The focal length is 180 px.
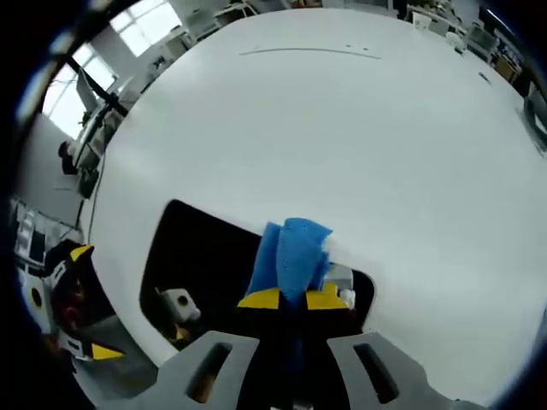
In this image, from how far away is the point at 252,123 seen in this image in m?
0.198

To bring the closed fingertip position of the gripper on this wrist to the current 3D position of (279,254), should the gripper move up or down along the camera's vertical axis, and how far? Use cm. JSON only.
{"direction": "up", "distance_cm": 2.8}

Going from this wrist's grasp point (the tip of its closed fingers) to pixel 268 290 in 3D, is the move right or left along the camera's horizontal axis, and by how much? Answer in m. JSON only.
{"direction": "left", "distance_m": 0.021}

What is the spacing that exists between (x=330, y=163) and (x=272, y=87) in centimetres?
15.5

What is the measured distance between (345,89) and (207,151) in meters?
0.195

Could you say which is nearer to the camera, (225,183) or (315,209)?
(315,209)

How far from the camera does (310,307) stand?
0.272 ft

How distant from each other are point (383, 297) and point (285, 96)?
24.8 cm

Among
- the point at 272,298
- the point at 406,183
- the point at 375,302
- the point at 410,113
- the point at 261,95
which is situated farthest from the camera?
the point at 261,95

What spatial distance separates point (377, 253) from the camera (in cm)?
12.8

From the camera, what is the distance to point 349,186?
150 mm

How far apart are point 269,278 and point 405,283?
11.0 cm

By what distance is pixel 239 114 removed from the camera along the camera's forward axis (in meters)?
0.209

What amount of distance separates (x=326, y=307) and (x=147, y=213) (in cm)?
24.5

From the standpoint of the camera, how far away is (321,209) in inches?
5.87

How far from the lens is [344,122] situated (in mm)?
172

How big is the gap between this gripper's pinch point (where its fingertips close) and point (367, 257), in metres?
0.056

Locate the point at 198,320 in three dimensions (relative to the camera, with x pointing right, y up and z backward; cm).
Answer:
(-8.3, -10.8, -13.4)

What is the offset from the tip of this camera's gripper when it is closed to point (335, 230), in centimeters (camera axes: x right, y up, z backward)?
(2.9, 3.8, -1.4)

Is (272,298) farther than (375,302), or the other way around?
(375,302)

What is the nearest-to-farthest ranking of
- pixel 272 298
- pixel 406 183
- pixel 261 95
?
1. pixel 272 298
2. pixel 406 183
3. pixel 261 95

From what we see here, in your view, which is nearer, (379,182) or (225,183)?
(379,182)

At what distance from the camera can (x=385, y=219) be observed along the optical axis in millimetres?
135

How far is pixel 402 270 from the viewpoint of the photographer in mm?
119

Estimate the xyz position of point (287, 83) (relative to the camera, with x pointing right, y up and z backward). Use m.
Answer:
(0.003, 0.179, -0.212)

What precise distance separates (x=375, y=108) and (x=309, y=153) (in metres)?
0.105

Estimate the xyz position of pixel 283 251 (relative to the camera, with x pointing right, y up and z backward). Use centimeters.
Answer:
(-0.1, -2.6, -10.5)
